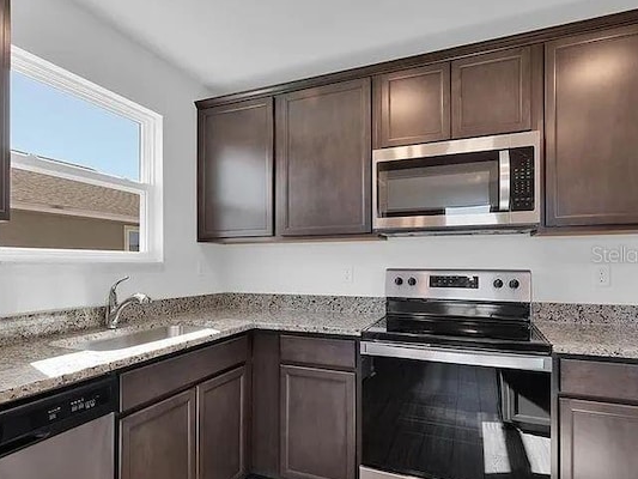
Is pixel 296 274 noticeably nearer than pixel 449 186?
No

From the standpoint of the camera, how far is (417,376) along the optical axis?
197 centimetres

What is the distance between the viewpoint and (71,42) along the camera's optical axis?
6.64 ft

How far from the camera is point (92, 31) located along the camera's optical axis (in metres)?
2.14

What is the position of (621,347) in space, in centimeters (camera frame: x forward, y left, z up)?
(171, -121, -44)

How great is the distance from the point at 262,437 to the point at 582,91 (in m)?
2.43

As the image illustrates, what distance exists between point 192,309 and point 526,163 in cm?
218

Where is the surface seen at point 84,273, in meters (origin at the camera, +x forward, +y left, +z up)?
(2.08, 1.20, -0.17)

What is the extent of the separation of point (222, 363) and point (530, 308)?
1.70 metres

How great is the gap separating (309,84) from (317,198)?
0.70 metres

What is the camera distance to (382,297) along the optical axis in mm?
2749

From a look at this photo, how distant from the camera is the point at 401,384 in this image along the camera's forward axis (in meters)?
2.00

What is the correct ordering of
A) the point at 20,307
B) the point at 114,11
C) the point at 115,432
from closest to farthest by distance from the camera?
the point at 115,432 → the point at 20,307 → the point at 114,11

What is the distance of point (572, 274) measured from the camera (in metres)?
2.39

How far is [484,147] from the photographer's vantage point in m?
2.19

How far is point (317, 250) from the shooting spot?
2958 millimetres

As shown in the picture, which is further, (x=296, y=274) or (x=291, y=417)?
(x=296, y=274)

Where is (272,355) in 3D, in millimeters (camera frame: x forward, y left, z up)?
(2318, 264, -651)

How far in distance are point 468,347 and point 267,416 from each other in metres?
1.18

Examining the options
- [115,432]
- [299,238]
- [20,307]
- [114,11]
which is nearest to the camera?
[115,432]

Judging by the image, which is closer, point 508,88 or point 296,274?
point 508,88

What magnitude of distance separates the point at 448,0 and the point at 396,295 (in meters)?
1.57

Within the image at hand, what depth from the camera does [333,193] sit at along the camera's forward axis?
2.53 meters
